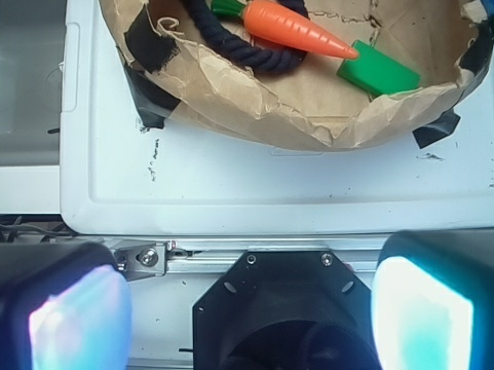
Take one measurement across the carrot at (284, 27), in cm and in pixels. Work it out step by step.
Physical size ≈ 2.6 cm
Opposite edges: (279, 43), (290, 11)
Size in the image = √((290 - 279)² + (43 - 11)²) = 34 px
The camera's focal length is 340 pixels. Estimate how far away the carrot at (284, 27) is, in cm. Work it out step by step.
Distance = focal length · physical size / size in the image = 340 · 2.6 / 34 = 26.0 cm
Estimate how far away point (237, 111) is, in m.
0.170
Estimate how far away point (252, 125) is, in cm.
17.5
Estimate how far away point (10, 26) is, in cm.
37.9
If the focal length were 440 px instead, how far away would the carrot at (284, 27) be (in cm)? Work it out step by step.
Distance = focal length · physical size / size in the image = 440 · 2.6 / 34 = 33.6 cm
